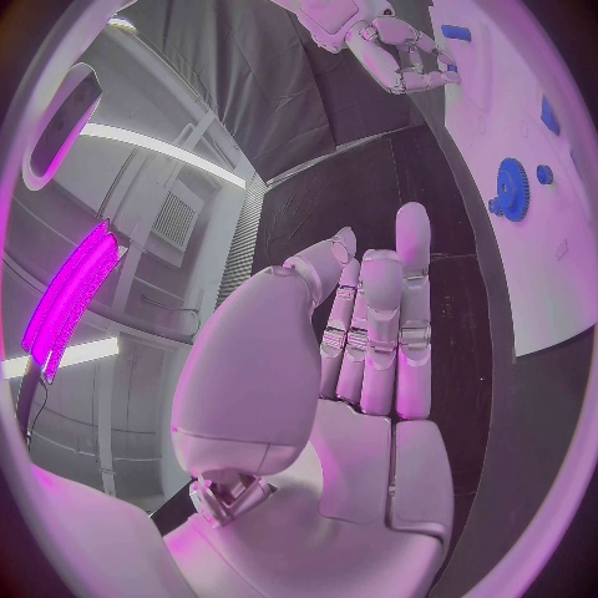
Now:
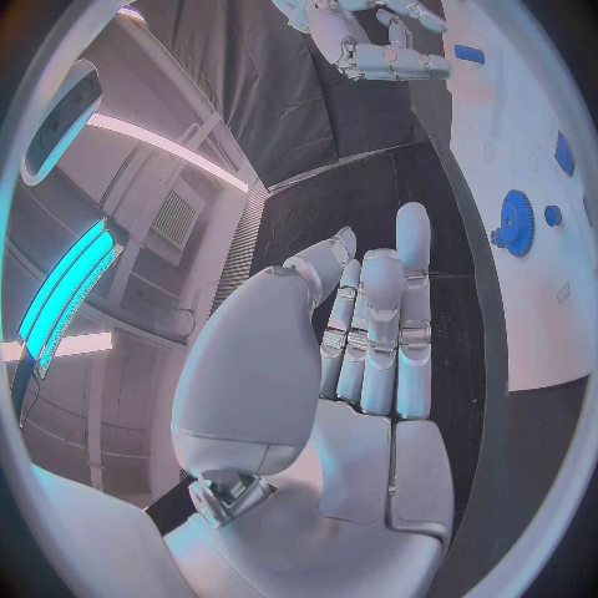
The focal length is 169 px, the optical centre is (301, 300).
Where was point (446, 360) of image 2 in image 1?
[452, 341]
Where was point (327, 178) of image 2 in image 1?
[324, 168]
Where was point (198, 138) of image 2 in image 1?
[194, 138]
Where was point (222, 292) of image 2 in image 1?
[226, 288]
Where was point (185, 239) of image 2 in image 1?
[185, 240]
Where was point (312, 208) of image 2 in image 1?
[311, 198]
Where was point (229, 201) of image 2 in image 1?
[228, 198]
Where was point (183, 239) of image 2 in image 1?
[184, 240]
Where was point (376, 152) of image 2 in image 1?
[373, 138]
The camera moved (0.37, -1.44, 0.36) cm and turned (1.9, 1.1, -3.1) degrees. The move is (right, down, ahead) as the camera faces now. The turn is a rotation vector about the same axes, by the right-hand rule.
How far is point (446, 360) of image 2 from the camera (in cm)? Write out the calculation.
Match in image 1: (452, 341)
Lens distortion: too large to triangulate
Depth ≈ 54.4 cm
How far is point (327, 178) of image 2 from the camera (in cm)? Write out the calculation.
Match in image 1: (324, 168)
Lens distortion: too large to triangulate
Depth ≈ 111.0 cm
